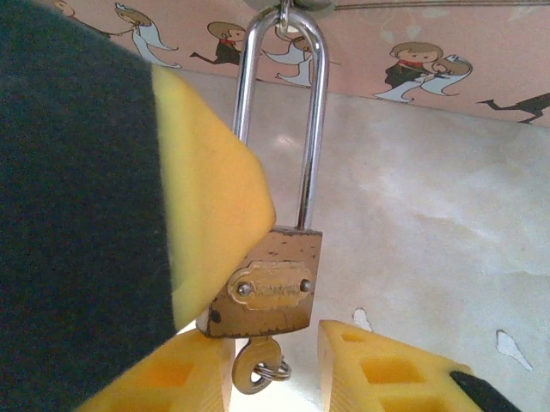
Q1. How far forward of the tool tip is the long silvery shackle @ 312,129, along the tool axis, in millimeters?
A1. 20 millimeters

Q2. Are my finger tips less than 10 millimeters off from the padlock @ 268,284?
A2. no

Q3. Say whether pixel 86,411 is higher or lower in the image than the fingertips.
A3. lower

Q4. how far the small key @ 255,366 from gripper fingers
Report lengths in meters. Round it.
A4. 0.01 meters

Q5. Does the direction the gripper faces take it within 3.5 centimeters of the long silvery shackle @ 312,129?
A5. no

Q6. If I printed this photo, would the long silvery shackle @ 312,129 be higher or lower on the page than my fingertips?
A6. higher

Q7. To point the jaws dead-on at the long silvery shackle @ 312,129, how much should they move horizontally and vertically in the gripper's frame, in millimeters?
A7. 9 millimeters to the right, 53 millimeters up

